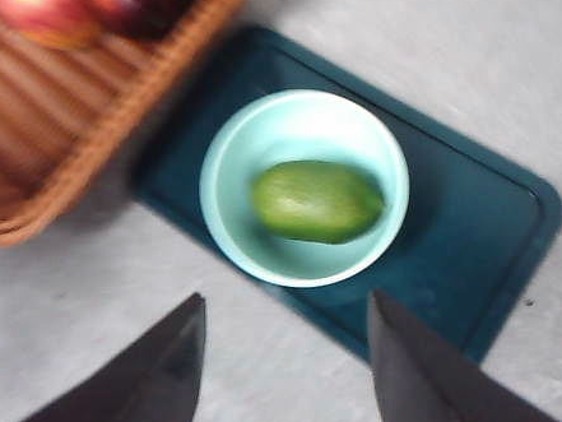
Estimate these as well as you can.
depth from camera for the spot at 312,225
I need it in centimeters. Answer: It's about 34.3 cm away.
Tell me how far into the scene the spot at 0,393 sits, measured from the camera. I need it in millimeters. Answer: It's about 400 mm away.
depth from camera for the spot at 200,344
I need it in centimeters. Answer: 11.6 cm.
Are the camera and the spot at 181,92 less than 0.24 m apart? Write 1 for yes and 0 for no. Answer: 0
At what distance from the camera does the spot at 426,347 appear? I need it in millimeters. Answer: Looks like 96 mm.
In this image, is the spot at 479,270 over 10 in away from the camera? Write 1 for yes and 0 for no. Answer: 1
